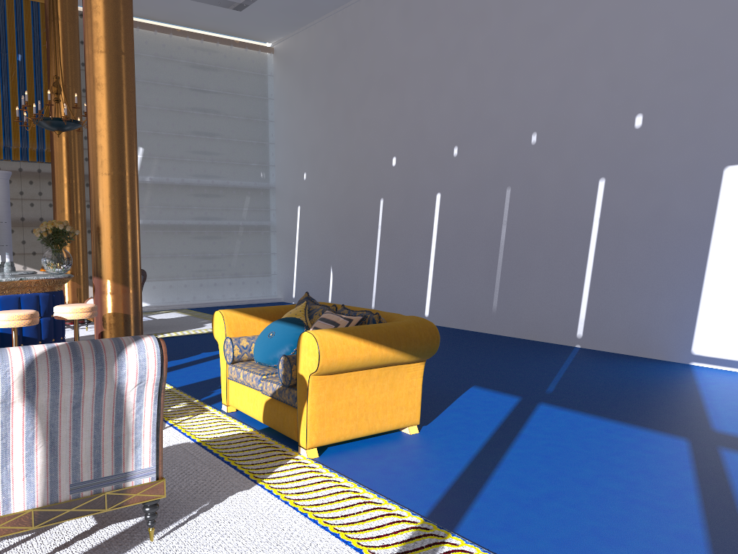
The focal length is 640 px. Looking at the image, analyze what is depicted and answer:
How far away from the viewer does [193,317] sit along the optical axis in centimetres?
1163

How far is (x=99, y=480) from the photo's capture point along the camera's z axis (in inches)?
108

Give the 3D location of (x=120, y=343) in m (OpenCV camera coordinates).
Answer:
(-1.10, 0.25, 2.69)

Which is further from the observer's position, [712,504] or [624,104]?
[624,104]

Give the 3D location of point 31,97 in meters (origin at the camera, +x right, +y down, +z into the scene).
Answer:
(-6.41, -3.39, 11.66)

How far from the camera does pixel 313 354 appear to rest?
3.95 m

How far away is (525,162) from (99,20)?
5.48 m

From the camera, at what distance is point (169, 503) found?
3.40 m

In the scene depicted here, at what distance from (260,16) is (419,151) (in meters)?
4.84

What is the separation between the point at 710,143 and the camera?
6815mm

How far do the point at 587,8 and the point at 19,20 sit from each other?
32.2ft

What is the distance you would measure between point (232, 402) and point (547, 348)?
4.56 meters

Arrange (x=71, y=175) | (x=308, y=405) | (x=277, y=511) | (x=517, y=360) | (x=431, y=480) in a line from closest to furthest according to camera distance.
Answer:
(x=277, y=511), (x=431, y=480), (x=308, y=405), (x=517, y=360), (x=71, y=175)

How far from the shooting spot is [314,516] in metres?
3.23

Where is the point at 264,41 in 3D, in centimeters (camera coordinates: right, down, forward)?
(-264, -542, 1431)

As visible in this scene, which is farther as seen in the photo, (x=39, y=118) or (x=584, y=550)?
(x=39, y=118)

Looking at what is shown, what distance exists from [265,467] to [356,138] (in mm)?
8984

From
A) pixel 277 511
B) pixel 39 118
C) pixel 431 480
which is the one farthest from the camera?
pixel 39 118

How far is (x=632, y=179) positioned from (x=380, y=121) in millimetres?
5168

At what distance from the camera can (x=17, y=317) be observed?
18.2ft

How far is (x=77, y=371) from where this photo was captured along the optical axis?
2.56 meters

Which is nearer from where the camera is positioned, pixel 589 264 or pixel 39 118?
pixel 589 264

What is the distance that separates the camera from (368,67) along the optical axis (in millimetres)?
11631
